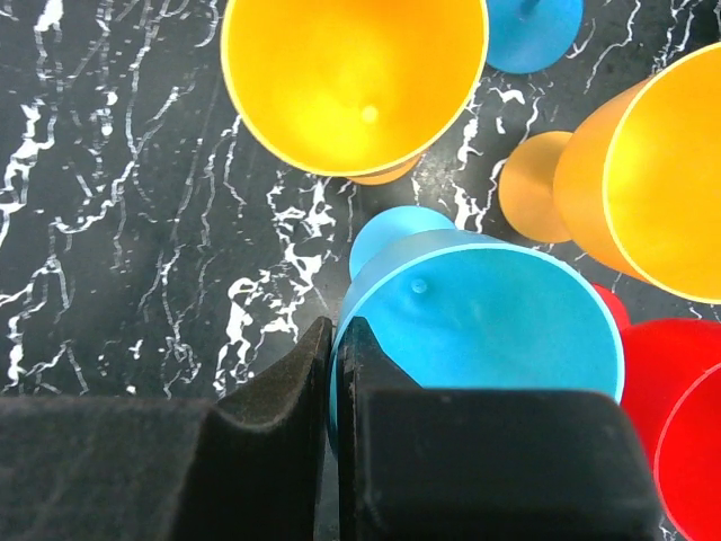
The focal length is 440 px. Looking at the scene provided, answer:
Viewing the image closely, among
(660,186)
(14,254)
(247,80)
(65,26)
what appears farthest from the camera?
(14,254)

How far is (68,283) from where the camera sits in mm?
336

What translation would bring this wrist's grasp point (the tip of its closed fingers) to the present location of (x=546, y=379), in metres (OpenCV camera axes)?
(0.071, 0.019, 0.000)

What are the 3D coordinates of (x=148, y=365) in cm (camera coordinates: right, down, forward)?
(-16.6, 7.1, 34.3)

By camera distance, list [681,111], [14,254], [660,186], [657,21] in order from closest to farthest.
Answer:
[681,111]
[660,186]
[657,21]
[14,254]

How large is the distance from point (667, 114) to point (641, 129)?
0.017 meters

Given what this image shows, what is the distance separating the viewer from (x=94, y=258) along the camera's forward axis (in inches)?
13.05

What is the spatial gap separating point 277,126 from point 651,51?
0.265 metres

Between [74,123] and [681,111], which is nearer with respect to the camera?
[681,111]

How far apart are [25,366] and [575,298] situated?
15.92 inches

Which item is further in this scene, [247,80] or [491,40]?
[491,40]

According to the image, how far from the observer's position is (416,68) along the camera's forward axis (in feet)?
0.648

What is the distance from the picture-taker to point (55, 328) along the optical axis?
1.126ft

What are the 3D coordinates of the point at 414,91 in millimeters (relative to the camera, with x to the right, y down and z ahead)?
(24, -83, 200)

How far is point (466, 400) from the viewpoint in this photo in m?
0.034

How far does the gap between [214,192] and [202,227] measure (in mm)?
27

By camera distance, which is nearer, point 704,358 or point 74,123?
point 704,358

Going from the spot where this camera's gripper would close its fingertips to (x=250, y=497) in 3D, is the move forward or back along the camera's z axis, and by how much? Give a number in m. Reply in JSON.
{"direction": "back", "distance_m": 0.100}

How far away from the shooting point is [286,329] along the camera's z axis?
0.331m

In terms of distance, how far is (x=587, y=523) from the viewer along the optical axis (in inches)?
1.14

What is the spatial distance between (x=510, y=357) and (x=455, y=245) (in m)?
0.072

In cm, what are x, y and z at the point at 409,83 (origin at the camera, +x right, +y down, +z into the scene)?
(2.3, -8.9, 20.6)

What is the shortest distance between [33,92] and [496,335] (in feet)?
1.166

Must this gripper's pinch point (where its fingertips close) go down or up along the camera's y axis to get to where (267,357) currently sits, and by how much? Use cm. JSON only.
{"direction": "down", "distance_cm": 4.6}

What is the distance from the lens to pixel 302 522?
0.076m

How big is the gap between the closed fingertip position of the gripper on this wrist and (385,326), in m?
0.050

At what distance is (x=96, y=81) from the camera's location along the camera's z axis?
31.0 centimetres
